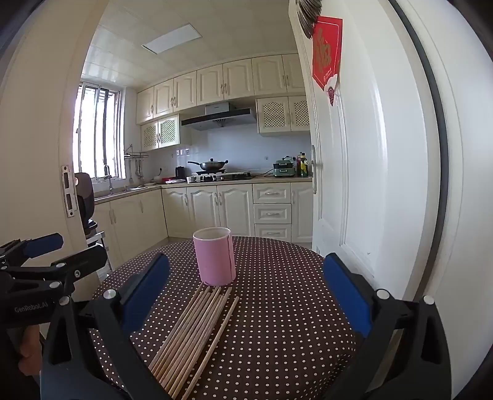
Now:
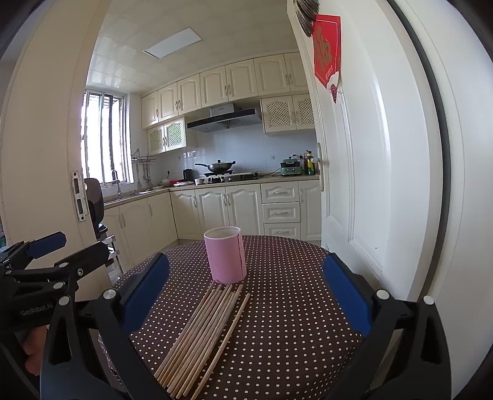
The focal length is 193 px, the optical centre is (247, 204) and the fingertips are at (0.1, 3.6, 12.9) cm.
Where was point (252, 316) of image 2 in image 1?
[241, 320]
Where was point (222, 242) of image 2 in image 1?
[211, 243]
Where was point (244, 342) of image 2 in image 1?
[233, 347]
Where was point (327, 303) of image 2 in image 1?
[318, 306]
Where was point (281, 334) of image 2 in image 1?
[270, 339]
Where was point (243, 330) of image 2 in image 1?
[232, 335]
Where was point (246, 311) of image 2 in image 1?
[235, 315]
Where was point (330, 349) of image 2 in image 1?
[321, 353]
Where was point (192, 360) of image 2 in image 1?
[179, 365]
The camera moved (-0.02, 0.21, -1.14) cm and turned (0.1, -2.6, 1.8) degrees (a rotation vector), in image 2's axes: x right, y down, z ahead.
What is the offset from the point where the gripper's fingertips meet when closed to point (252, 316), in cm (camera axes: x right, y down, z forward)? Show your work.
In image 1: (241, 320)
Lens distortion: too large to triangulate
Depth: about 29.9 cm
Right of the camera: about 0.8 cm
Down from the camera: about 19.7 cm
From the fingertips = (right, down, depth) - fingertips = (0.8, 19.7, 29.9) - (0.1, 3.6, 12.9) = (0.7, 16.1, 17.0) cm
Is that point where the fingertips would close? no
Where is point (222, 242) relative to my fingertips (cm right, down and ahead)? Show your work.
In image 1: (211, 243)
Lens distortion: small
With the camera's turn undone = (211, 243) rotated by (-0.1, 2.6, -1.8) degrees = (221, 244)
Parallax in y = 244 - 242 = 2 px, too small to triangulate
Depth: about 37.2 cm
Right of the camera: about -5.1 cm
Down from the camera: about 7.4 cm
From the fingertips = (right, down, depth) - fingertips = (-5.1, 7.4, 37.2) - (0.1, 3.6, 12.9) = (-5.2, 3.8, 24.3) cm
Is that point where the fingertips would close? no
